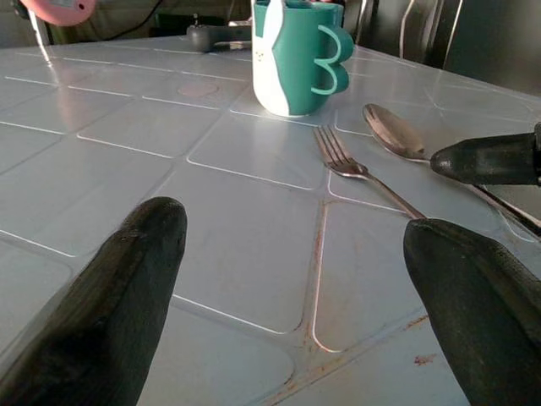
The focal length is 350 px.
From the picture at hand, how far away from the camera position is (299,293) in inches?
6.05

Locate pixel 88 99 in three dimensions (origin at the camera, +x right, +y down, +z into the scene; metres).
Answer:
(-0.196, -0.109, 0.365)

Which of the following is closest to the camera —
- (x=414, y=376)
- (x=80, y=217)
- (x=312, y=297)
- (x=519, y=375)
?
(x=519, y=375)

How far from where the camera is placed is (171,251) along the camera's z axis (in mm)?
88

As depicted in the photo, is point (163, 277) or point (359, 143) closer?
point (163, 277)

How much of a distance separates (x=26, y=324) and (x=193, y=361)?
0.07 meters

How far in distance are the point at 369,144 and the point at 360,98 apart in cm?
12.9

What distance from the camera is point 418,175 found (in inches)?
9.54

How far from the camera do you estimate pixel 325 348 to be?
0.13 meters

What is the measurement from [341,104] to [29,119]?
305mm

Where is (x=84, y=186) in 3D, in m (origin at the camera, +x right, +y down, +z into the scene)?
(-0.121, -0.010, 0.221)

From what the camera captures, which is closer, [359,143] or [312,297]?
[312,297]

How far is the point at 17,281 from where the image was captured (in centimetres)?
15.5

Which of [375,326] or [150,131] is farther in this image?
[150,131]

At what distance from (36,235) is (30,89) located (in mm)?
301

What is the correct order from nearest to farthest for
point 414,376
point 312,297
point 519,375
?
point 519,375 → point 414,376 → point 312,297

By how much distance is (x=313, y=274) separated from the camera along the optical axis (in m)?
0.16

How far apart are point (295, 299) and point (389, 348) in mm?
42

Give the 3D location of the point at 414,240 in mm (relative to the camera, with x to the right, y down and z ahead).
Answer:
(40, 11, 96)

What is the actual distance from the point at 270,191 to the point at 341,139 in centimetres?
10.3

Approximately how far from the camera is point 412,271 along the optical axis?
0.10 metres

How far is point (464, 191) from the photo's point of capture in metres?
0.23

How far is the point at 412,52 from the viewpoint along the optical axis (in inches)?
32.61
